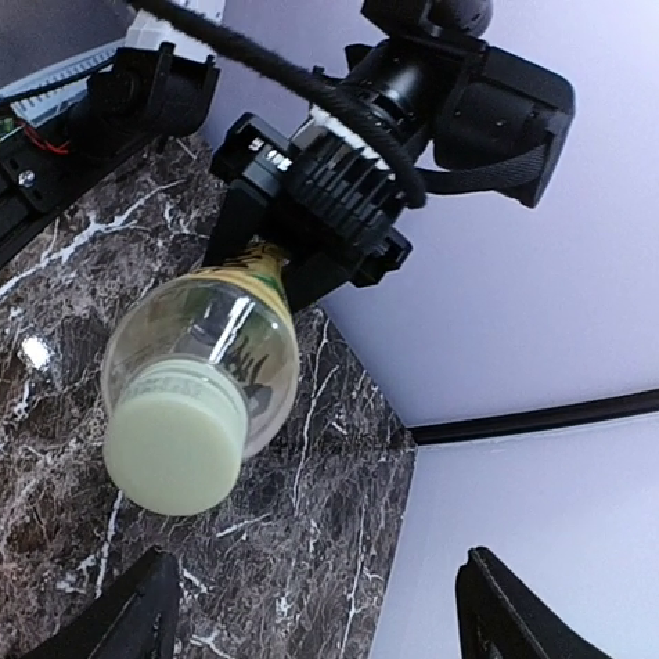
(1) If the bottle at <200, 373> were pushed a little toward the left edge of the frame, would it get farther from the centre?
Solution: Yes.
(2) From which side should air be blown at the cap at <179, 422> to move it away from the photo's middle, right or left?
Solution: Right.
